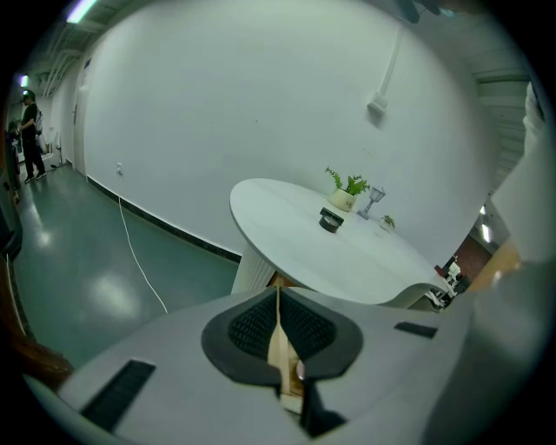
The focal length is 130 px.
the spot at pixel (185, 193) depth estimate - 76.9 cm
the spot at pixel (292, 156) z-depth - 62.9 cm
distance camera to the spot at pixel (181, 163) - 68.0 cm
the spot at pixel (312, 169) or the spot at pixel (159, 237) farther away - The spot at pixel (159, 237)
the spot at pixel (381, 230) camera depth - 59.8 cm
the spot at pixel (280, 178) camera range - 68.3 cm
estimated 3D distance, the spot at pixel (312, 169) to the spot at pixel (159, 237) - 126.0 cm
